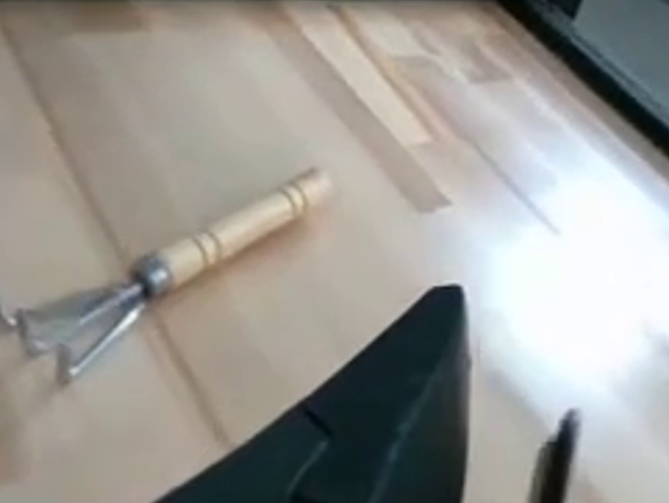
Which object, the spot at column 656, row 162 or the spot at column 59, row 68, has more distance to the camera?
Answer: spot at column 656, row 162
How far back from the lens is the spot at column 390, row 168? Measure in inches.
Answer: 18.6
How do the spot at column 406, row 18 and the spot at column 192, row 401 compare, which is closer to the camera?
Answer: spot at column 192, row 401
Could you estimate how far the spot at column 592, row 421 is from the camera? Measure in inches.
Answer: 14.7
